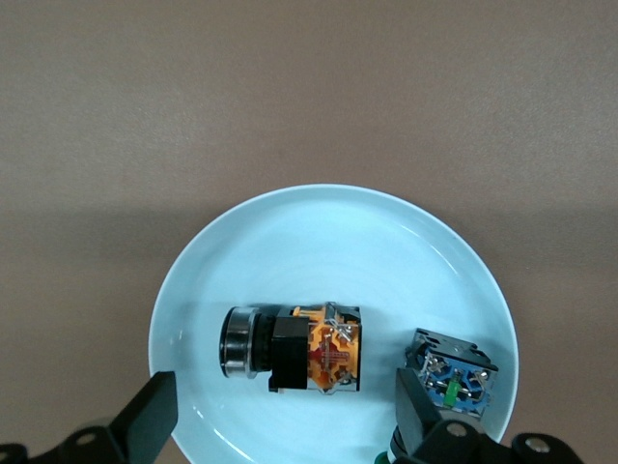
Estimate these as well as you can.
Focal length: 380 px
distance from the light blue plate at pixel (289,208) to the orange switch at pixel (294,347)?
6.8 cm
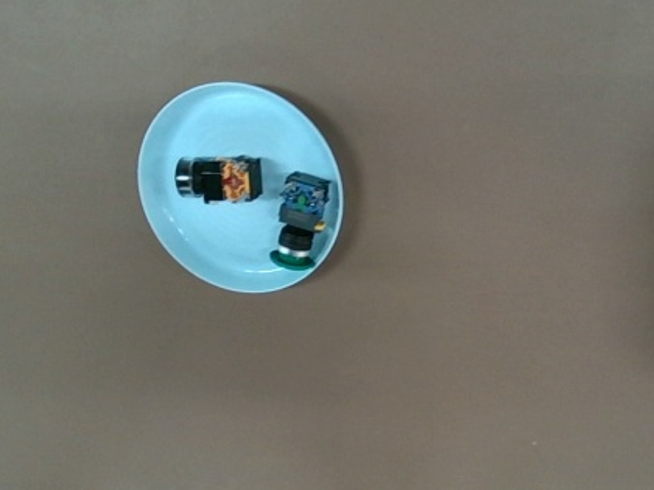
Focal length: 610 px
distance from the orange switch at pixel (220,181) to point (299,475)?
33.2 cm
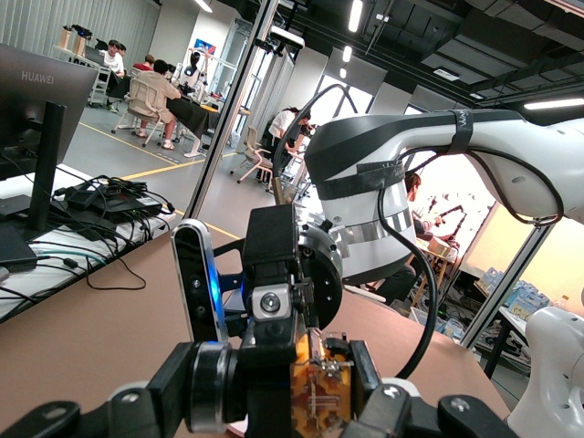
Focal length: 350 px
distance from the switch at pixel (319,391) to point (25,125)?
103.0 cm
